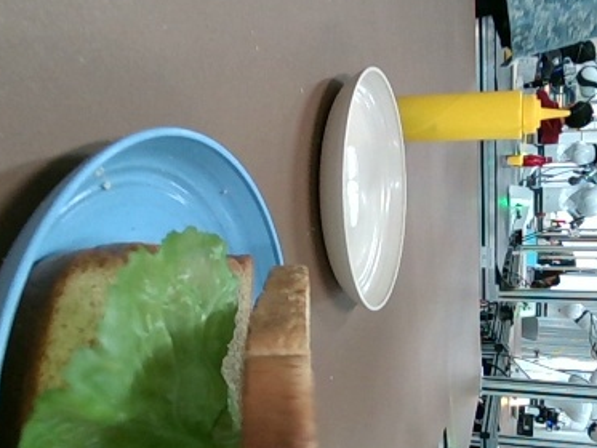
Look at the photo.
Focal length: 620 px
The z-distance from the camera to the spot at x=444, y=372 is 105 cm.
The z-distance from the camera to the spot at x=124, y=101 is 26 cm.
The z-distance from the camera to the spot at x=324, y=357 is 48 cm.
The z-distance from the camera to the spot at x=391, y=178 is 60 cm.
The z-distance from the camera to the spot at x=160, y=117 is 29 cm.
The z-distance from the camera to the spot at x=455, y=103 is 63 cm.
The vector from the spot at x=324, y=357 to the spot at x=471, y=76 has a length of 101 cm.
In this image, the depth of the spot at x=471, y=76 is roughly 133 cm.
